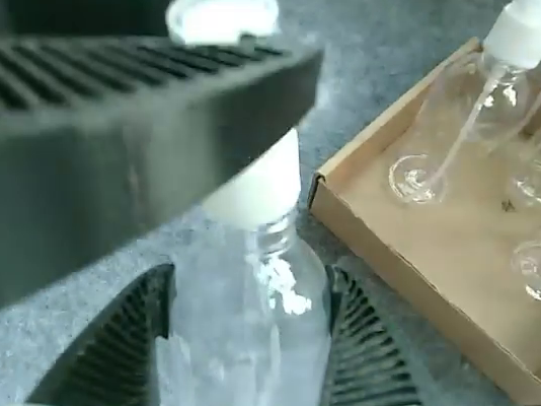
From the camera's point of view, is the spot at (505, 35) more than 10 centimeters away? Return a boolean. true
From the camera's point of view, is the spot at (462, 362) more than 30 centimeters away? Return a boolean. false
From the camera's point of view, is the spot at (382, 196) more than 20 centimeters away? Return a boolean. true
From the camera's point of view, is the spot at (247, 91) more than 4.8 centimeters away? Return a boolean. true
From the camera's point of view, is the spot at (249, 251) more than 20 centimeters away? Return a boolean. false
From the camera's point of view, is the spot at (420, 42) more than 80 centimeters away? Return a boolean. false
